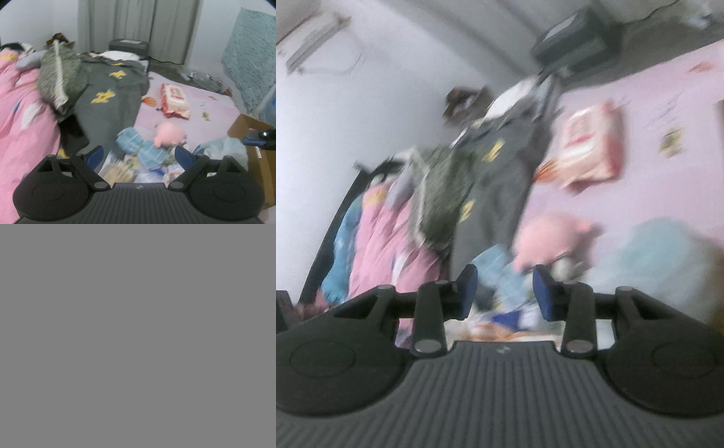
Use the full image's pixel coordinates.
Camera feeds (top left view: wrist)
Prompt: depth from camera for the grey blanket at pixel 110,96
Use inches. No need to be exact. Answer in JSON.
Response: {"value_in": 16}

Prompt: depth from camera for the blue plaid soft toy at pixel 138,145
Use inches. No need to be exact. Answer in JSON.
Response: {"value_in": 14}

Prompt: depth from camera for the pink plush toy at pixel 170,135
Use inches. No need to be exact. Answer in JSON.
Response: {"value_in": 14}

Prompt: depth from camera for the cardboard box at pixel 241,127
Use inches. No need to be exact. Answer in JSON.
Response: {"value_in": 15}

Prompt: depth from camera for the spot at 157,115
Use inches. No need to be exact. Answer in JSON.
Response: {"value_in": 20}

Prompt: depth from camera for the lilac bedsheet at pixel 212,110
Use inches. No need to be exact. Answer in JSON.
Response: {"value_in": 23}

